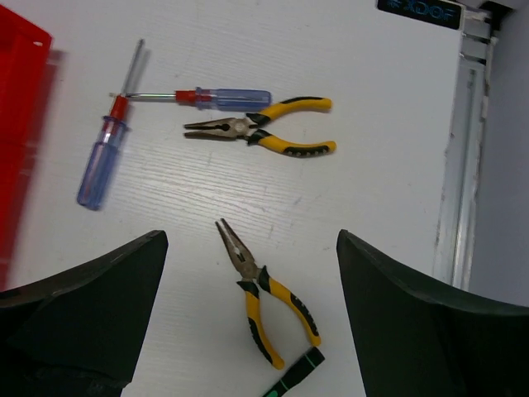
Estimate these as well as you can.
> Tell me how far the end effector's fingertips are from the blue screwdriver @ (103, 161).
~24.8 cm.
> How far should you strafe to line up with the green-black handle @ (293, 380)?
Right by 3.6 cm.
